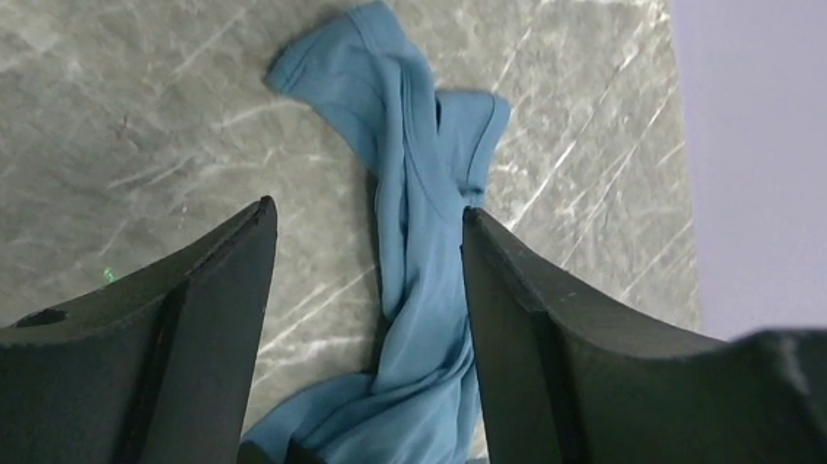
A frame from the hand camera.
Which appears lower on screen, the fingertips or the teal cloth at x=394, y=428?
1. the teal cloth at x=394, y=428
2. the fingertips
1
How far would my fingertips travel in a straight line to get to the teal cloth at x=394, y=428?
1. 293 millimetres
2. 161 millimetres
1
